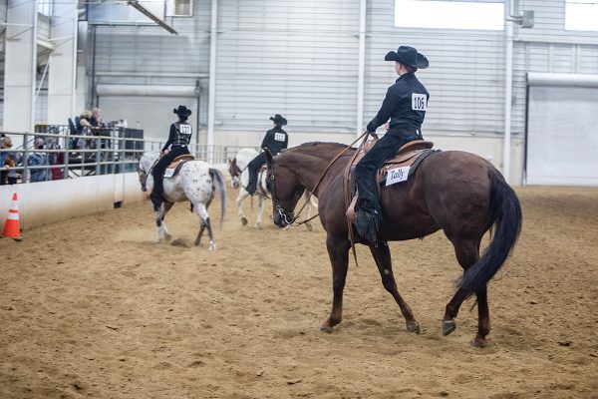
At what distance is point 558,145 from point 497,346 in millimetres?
28809

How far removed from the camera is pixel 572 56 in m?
31.8

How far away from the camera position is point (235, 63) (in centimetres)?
3155

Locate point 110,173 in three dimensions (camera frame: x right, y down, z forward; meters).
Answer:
(-4.55, -0.64, 17.86)

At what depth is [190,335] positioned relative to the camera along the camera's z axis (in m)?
5.77

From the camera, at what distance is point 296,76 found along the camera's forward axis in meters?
31.4

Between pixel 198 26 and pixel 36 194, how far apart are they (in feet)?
68.4

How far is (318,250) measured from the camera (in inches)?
429

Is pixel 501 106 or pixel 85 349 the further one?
pixel 501 106

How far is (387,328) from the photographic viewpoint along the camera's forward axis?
6.22 meters

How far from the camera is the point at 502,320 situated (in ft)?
21.1

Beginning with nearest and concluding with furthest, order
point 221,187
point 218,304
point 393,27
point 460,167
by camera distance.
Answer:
1. point 460,167
2. point 218,304
3. point 221,187
4. point 393,27

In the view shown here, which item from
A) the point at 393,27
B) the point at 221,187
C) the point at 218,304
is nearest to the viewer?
the point at 218,304

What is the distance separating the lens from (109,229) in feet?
40.7

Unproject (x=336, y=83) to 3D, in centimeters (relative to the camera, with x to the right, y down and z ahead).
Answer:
(158, -490, 3131)

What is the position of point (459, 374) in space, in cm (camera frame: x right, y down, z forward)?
(102, 110, 468)

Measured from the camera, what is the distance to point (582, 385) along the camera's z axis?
4.39 metres

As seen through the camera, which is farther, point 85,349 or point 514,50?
point 514,50

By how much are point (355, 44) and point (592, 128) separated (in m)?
11.1

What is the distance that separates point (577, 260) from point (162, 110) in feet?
79.8

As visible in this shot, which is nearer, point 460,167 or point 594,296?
point 460,167

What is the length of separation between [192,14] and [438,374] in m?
29.1

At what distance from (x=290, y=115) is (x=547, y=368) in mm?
27306
